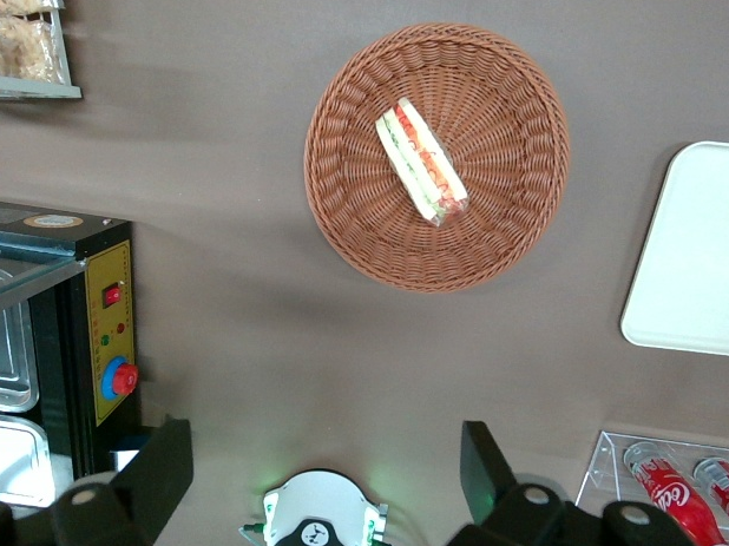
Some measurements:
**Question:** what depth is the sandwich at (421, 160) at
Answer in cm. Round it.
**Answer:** 47 cm

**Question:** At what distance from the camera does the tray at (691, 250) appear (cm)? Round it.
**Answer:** 58 cm

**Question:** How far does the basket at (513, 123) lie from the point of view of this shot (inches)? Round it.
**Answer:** 21 in

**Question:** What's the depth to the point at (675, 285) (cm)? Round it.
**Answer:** 59 cm

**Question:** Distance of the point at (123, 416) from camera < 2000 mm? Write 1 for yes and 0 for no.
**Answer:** 1

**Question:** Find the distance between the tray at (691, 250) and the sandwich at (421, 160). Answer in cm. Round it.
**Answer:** 38 cm

